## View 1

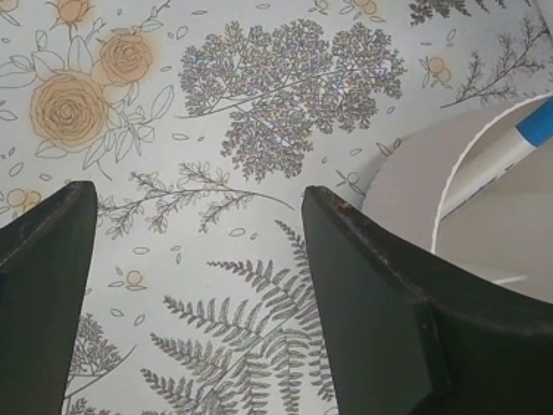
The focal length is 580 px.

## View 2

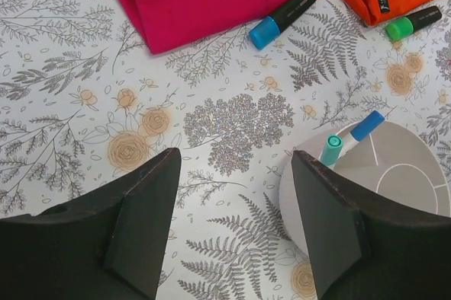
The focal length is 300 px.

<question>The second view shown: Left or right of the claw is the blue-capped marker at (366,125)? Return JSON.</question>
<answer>{"answer": "right"}</answer>
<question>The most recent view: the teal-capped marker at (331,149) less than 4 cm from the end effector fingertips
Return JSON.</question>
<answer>{"answer": false}</answer>
